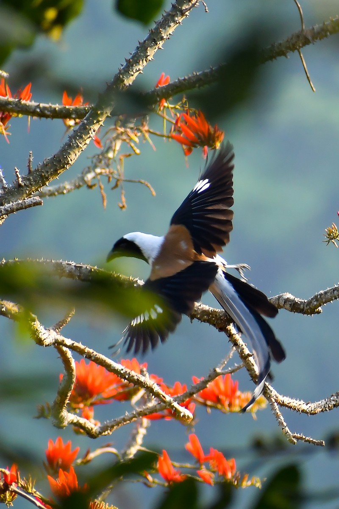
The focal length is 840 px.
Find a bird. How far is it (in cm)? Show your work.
Pixel: (198, 272)
Endpoints: (208, 160), (243, 410)
Size in pixels = √((243 − 208)² + (410 − 160)²) = 252 px
Physical size ≈ 44.0 cm
Depth = focal length × physical size / size in pixels = 840 × 44.0 / 252 = 146.7 cm
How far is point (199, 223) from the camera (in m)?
1.571
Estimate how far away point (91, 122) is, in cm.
113.3
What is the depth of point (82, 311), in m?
0.618
